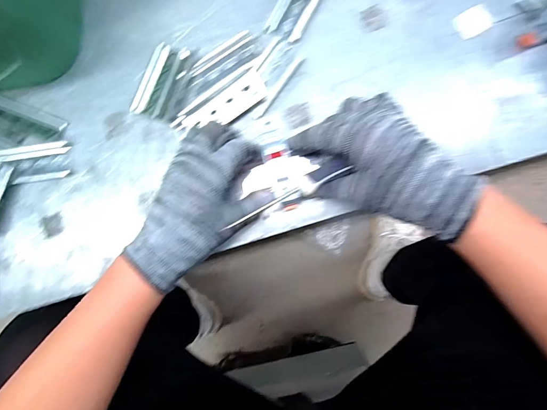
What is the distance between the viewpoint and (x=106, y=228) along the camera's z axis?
1.053 ft

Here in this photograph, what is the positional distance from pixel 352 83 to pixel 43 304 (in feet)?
1.299

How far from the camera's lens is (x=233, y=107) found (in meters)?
0.316

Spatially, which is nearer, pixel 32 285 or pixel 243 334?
pixel 32 285

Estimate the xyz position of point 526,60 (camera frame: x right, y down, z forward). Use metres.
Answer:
(0.234, -0.135, 0.315)

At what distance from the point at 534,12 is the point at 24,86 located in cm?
51.7

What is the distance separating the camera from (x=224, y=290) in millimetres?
742

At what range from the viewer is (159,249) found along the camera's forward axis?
0.831 feet

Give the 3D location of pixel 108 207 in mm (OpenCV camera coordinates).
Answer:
(-176, 3, 323)

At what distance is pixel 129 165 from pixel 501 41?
0.383m

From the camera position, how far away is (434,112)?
319 millimetres

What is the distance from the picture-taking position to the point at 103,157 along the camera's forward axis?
1.064ft

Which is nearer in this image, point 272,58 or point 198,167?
point 198,167

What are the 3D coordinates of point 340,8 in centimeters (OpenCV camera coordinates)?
(6.6, -19.6, 32.2)

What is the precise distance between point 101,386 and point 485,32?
0.466m

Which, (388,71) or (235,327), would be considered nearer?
(388,71)

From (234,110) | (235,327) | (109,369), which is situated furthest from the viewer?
(235,327)

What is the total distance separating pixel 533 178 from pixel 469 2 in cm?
59.6

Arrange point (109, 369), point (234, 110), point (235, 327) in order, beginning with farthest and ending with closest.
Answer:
1. point (235, 327)
2. point (234, 110)
3. point (109, 369)

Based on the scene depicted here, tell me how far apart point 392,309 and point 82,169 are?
65.6cm

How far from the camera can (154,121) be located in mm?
323

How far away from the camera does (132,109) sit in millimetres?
324

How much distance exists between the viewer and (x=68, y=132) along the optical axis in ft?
1.076
